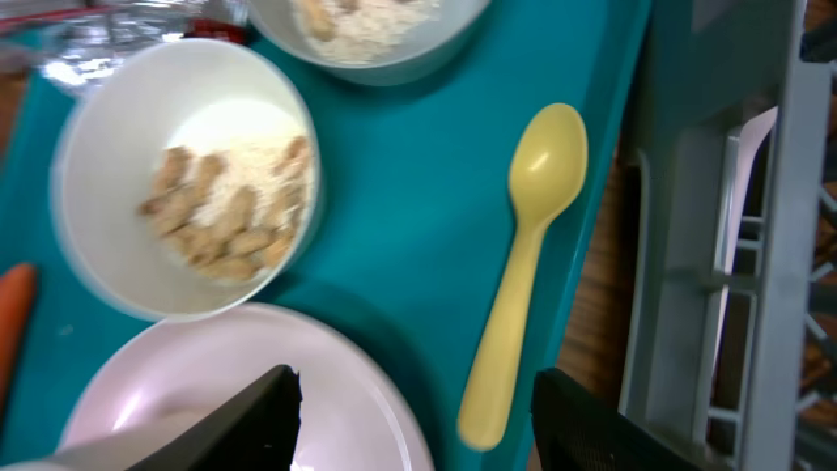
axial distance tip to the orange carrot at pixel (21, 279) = 12.3 cm
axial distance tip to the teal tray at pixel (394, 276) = 11.1 cm
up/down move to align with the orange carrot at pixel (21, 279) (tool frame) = Down by 4.6 cm
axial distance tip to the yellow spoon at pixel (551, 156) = 12.0 cm
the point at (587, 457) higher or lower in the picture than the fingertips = Lower
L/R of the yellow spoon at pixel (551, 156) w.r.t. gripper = Right
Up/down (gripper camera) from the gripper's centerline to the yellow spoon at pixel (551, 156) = Up
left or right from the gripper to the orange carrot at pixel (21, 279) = Left
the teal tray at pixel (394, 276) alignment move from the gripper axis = Left by 1.1 cm, down by 3.6 cm
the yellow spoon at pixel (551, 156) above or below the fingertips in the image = Above
